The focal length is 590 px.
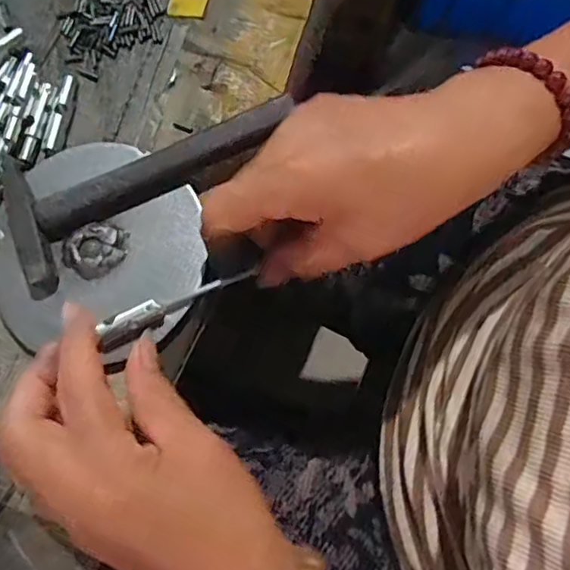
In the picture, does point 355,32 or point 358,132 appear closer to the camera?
point 358,132

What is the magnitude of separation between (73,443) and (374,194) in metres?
0.167

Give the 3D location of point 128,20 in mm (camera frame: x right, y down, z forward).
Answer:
(-100, -170, 362)

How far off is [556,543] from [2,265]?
301 mm

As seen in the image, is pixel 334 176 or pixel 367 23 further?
pixel 367 23

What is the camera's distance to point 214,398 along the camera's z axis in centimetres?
48.8

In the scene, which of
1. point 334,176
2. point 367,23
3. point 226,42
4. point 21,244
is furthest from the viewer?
point 367,23

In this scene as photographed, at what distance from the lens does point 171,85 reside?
354 mm

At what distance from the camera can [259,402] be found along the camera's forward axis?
498mm

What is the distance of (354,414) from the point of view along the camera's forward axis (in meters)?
0.511

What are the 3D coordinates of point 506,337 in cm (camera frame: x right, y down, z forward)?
(11.1, 2.6, 31.4)

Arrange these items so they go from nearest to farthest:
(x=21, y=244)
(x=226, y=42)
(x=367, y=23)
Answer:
(x=21, y=244), (x=226, y=42), (x=367, y=23)

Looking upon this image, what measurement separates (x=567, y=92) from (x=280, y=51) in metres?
0.169

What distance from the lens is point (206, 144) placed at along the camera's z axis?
0.323m

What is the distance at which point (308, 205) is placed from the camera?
0.861ft

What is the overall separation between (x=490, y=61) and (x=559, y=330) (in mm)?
127

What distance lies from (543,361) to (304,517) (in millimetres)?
209

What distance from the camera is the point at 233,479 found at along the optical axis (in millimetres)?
271

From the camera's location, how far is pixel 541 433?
0.904ft

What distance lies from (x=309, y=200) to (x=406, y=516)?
9.27 inches

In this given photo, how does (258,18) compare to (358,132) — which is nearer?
(358,132)

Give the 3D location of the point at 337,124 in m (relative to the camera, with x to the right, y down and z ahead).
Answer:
(0.023, -0.072, 0.265)

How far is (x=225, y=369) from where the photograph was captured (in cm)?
49.3
